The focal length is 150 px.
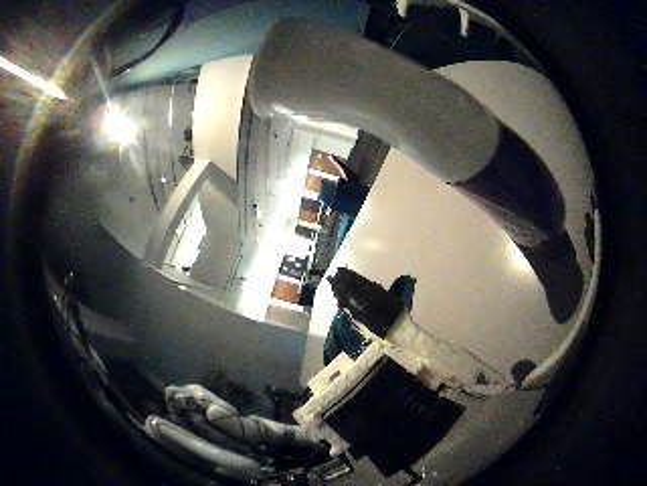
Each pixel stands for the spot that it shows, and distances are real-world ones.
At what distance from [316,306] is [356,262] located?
75.2 centimetres

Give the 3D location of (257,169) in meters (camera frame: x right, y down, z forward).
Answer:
(-1.956, -2.137, 4.207)

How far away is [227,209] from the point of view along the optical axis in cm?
379.1

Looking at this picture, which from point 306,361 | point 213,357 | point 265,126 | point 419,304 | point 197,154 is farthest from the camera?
point 265,126

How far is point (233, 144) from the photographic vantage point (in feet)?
9.499

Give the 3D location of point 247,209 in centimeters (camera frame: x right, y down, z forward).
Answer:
(-232.4, -92.4, 445.7)

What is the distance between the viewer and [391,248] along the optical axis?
0.394 m

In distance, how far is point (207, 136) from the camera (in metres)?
2.647

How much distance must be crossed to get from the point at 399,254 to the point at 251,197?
4944 mm

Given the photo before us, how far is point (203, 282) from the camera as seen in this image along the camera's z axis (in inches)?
142.61

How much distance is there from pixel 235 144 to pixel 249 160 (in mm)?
823

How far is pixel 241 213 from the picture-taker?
13.642ft

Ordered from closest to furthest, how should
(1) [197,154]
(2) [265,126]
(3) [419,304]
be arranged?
(3) [419,304]
(1) [197,154]
(2) [265,126]

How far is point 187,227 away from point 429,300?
5.789 m

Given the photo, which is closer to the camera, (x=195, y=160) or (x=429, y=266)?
(x=429, y=266)

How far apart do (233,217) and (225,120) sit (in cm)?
251.1

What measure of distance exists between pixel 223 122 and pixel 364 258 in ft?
13.118

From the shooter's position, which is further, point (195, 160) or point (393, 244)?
point (195, 160)

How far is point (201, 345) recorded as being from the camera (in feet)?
4.985

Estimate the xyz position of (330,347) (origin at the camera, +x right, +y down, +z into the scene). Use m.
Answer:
(0.024, 0.292, 0.359)

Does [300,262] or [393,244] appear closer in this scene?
[393,244]

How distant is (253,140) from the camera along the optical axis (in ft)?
11.508

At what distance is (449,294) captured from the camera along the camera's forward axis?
17.4 cm
